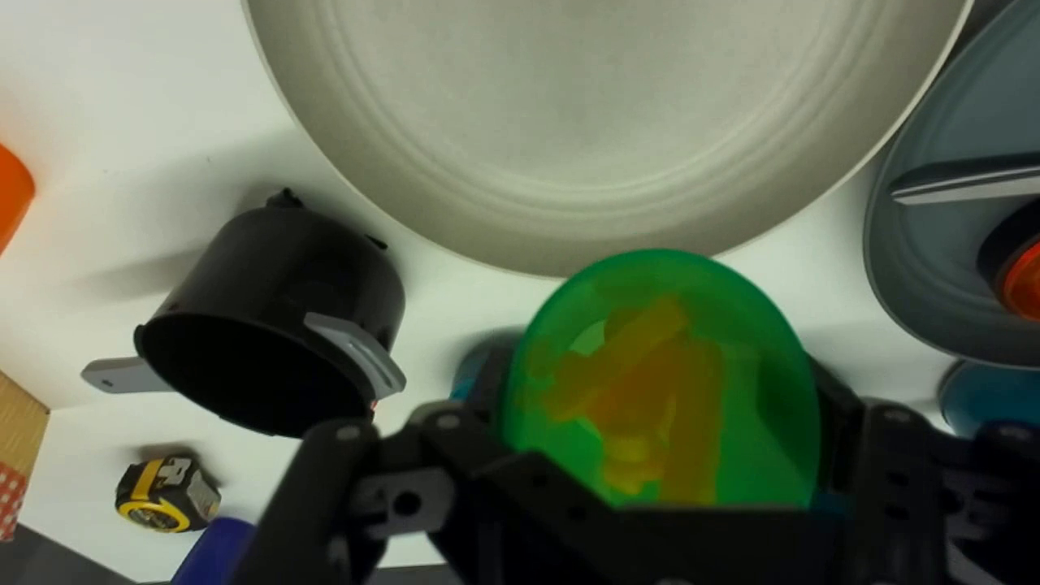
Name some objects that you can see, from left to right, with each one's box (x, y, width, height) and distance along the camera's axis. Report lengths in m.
1. orange plastic object: [0, 145, 35, 107]; 0.313 m
2. yellow black tape measure: [115, 456, 105, 76]; 0.446 m
3. black pot: [134, 189, 271, 248]; 0.249 m
4. large beige plate: [245, 0, 725, 275]; 0.278 m
5. orange plastic object: [660, 340, 66, 165]; 0.154 m
6. gray plate: [864, 0, 176, 368]; 0.308 m
7. silver knife: [890, 153, 150, 52]; 0.264 m

